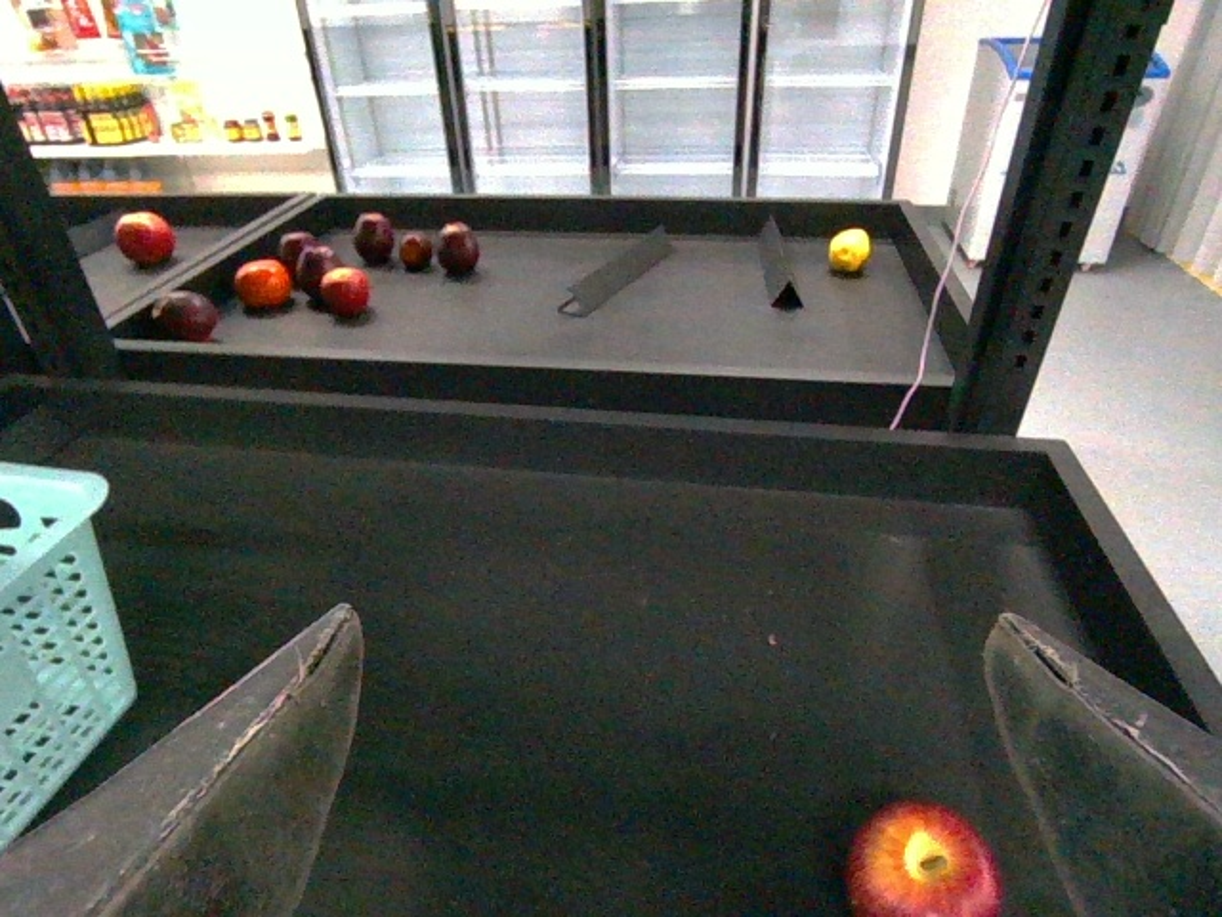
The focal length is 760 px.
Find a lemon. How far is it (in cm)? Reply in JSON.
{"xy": [852, 247], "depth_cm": 133.8}
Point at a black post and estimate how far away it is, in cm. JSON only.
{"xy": [1032, 213], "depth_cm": 68.1}
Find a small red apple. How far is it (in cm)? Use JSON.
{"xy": [921, 864], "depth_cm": 41.1}
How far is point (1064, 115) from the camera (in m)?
0.63
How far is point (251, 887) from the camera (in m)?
0.07
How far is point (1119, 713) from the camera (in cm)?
7.8
